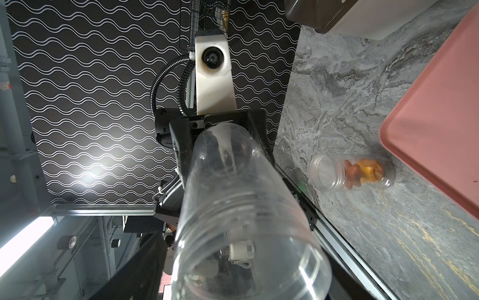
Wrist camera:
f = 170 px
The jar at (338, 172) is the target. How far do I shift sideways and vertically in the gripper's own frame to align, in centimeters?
Right 17.4 cm, down 7.1 cm.
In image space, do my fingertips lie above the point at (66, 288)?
Yes.
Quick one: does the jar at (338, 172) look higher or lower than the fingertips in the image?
Higher.
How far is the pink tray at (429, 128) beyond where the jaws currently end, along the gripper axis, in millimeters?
About 181 mm.
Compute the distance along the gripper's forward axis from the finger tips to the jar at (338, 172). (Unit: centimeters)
About 16.9 cm.
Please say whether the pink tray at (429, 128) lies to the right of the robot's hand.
Yes.
